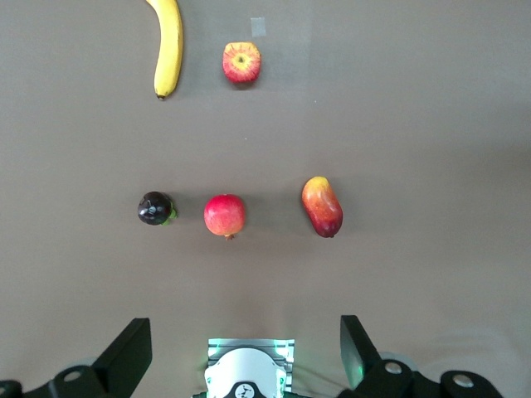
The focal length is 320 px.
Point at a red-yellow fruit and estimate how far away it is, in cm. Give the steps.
Pixel: (321, 205)
Endpoints: (310, 180), (335, 234)
Size in the image = sqrt((335 - 310)**2 + (234 - 180)**2) = 60 px
Real size ~ 11.5 cm
Depth = focal length * real size / size in the image = 320 * 11.5 / 60 = 61.3 cm
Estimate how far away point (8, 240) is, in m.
0.636
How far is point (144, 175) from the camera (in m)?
0.612
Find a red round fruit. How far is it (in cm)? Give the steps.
Pixel: (224, 209)
Endpoints: (204, 216), (245, 216)
Size in the image = 245 - 204 = 41 px
Real size ~ 7.3 cm
Depth = focal length * real size / size in the image = 320 * 7.3 / 41 = 57.0 cm
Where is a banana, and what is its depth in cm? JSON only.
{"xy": [167, 58], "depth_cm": 53.2}
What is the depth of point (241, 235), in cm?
65.5
